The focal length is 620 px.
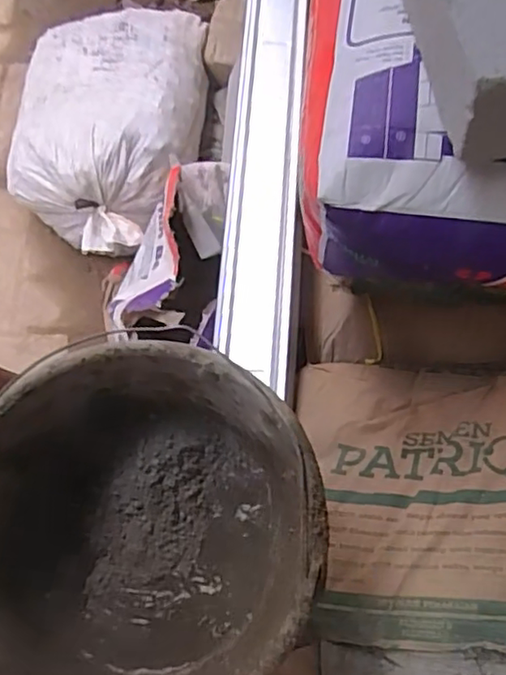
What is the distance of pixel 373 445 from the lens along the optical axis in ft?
1.901

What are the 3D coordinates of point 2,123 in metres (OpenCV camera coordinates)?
(-0.485, -0.421, 1.383)

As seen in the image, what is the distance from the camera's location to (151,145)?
3.784 ft

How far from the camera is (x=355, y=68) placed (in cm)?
49.1

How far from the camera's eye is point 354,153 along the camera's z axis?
1.514 feet

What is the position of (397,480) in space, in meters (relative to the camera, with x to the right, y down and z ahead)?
(0.134, 0.131, 0.540)

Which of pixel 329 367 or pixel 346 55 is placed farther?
pixel 329 367

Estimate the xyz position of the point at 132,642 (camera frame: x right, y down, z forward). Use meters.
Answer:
(-0.085, 0.223, 0.452)

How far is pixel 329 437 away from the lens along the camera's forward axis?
594 mm

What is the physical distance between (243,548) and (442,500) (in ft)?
0.581

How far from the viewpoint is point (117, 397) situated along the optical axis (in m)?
0.483

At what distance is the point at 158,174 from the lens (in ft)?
3.753

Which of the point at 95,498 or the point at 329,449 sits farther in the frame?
the point at 329,449

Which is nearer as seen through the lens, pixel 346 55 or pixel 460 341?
pixel 346 55

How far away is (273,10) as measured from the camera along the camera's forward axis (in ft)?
2.770

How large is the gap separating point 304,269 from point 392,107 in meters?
0.262

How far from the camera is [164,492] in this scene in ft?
1.546

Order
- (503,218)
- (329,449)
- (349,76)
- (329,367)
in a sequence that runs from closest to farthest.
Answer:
(503,218) < (349,76) < (329,449) < (329,367)

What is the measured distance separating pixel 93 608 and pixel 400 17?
51.2 cm

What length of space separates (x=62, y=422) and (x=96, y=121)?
827 mm

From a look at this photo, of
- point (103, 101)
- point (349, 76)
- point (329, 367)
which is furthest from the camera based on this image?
point (103, 101)

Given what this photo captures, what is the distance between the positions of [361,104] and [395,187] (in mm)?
72

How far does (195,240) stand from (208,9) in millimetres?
809
